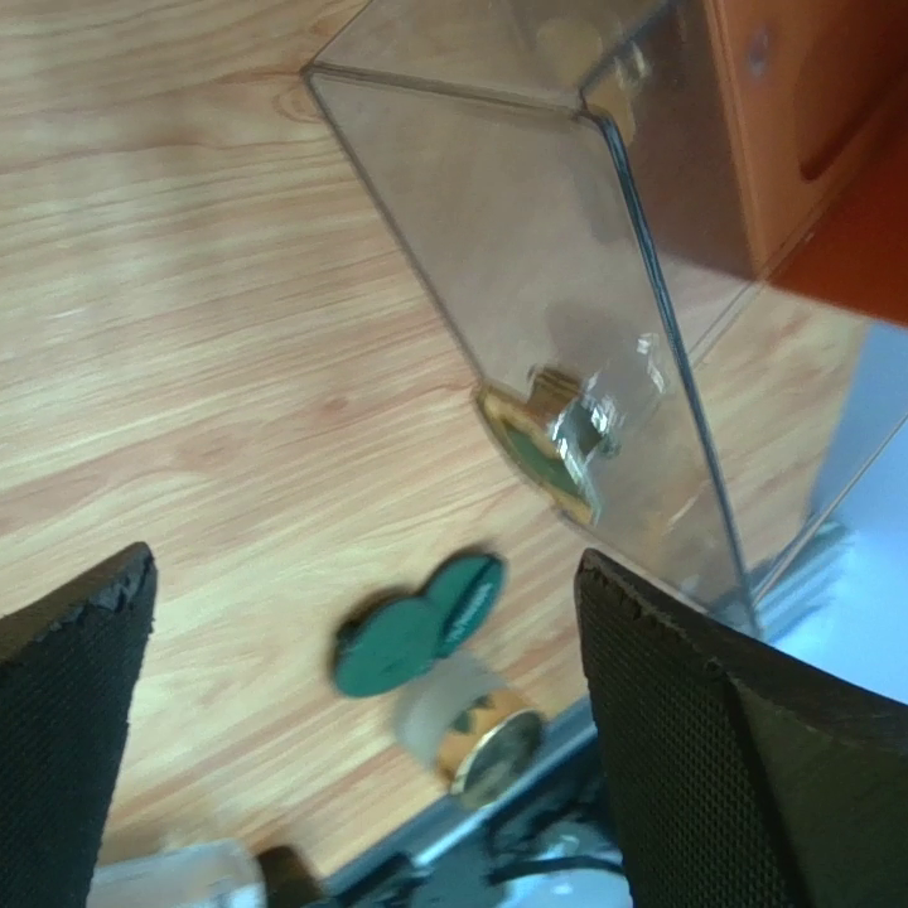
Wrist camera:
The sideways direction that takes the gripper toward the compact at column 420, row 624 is right.
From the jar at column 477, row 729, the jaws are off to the left as seen in the photo.
